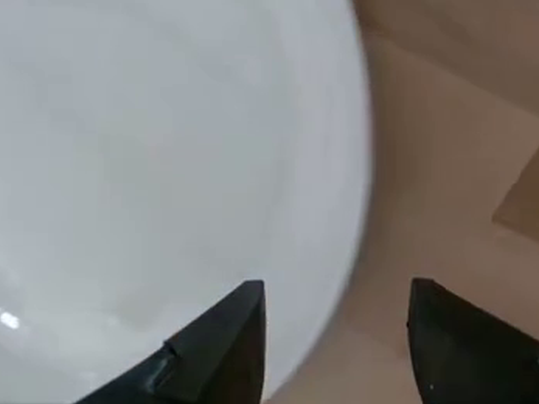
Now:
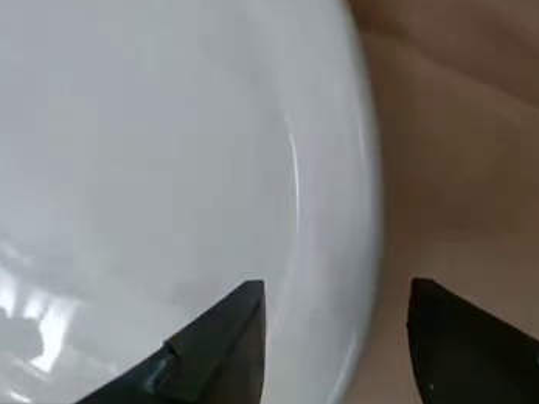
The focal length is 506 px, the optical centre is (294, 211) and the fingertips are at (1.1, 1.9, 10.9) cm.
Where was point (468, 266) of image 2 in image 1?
[426, 205]
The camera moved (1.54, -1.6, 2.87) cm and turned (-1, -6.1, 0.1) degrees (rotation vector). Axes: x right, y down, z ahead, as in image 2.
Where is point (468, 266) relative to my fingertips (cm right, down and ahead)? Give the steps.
Same point in image 1: (426, 205)
Lens distortion: small
Without the rotation = (426, 205) rotated by (1, 6.1, -0.1) degrees = (485, 196)
Disparity in y = 196 - 266 = -70 px
Pixels from centre = 196 - 211 = -15 px
Depth = (focal length × move down - pixels from centre × move ahead) / disparity = (506 × (-1.6) - (-15) × 2.87) / (-70) = (-809.6 - (-43.05)) / (-70) = -766.55 / (-70) = 11.0 cm
Right of the camera = (x - centre x) × depth / focal length = (468 - 294) × 11.0 / 506 = 3.8 cm
Down from the camera = (y - centre y) × depth / focal length = (266 - 211) × 11.0 / 506 = 1.2 cm
Offset = (right, down, depth) - fingertips = (3.8, 1.2, 11.0) - (1.1, 1.9, 10.9) = (2.7, -0.7, 0.1) cm
Between the fingers? maybe
